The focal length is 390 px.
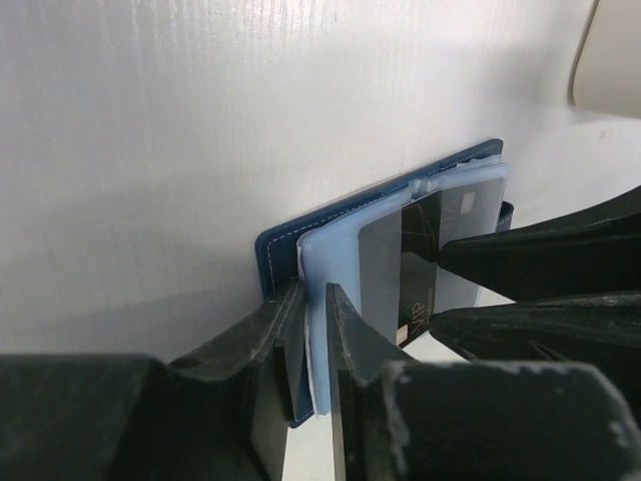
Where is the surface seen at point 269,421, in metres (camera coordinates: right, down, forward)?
(-0.011, 0.036, 0.080)

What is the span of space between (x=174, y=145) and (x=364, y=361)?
73 mm

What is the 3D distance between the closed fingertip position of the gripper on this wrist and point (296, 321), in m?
0.022

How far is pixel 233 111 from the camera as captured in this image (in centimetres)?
11.1

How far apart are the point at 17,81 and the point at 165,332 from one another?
0.076m

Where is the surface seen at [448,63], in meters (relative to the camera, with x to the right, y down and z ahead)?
(0.052, -0.077, 0.165)

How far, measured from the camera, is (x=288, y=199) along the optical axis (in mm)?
136

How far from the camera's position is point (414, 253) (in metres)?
0.189

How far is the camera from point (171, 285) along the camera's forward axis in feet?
0.389

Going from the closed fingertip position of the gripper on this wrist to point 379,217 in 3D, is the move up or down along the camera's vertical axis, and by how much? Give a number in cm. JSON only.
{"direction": "up", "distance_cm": 2.7}

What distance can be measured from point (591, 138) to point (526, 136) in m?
0.132

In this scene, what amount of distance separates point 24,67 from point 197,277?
0.222 ft

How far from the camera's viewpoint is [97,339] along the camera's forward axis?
109 mm

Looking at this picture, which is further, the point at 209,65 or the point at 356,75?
the point at 356,75

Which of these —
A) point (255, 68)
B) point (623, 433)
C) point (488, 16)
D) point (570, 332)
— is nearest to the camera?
point (623, 433)

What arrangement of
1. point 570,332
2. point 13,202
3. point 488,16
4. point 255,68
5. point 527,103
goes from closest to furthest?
point 13,202
point 255,68
point 570,332
point 488,16
point 527,103

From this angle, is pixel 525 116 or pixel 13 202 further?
pixel 525 116

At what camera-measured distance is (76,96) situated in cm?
8.5

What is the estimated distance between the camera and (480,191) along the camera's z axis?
0.201m

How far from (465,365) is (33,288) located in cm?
10.3

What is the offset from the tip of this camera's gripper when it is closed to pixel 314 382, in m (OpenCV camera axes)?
(0.000, 0.044, 0.022)

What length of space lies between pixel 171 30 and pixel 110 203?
4.5 cm

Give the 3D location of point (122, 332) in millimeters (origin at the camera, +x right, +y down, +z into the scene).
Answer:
(-59, 26, 114)

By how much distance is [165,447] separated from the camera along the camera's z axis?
3.9 centimetres

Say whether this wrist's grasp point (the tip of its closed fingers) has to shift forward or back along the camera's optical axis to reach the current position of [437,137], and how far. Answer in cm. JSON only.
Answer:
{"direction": "forward", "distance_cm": 3.0}

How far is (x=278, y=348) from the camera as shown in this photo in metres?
0.091
